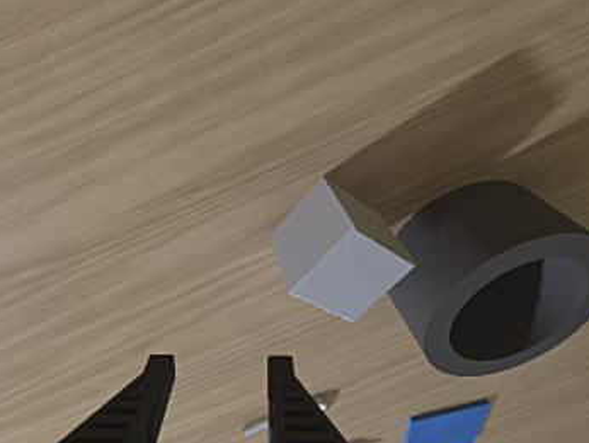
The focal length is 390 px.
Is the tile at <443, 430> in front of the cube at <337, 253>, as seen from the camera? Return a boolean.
false
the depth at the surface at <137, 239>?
18.8 centimeters
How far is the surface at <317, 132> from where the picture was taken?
17.8 centimeters
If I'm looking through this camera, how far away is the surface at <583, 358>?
37.7 centimeters
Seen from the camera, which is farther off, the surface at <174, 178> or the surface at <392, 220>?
the surface at <392, 220>
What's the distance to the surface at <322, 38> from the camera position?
15.3 centimeters
